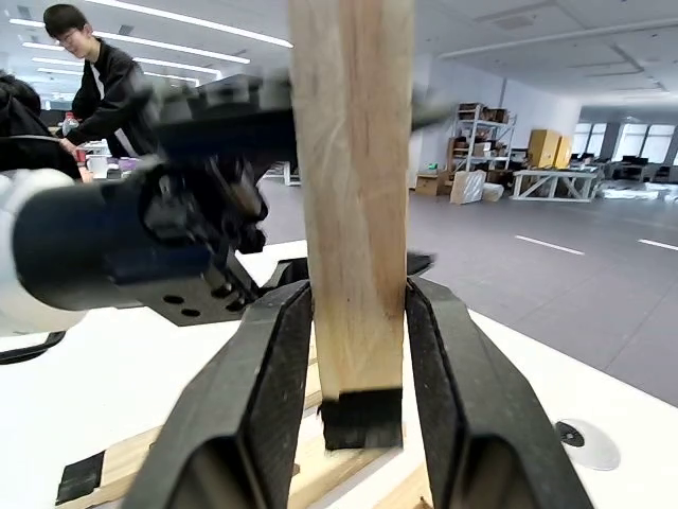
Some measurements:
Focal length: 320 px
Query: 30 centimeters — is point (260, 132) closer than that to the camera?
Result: yes
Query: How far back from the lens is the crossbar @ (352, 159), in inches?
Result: 3.5 inches
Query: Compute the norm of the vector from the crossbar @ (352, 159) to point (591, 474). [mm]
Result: 333 millimeters
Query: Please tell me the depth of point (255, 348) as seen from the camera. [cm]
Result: 6.6 centimeters
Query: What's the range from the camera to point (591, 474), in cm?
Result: 26.5 centimeters
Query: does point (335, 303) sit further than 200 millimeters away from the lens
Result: no
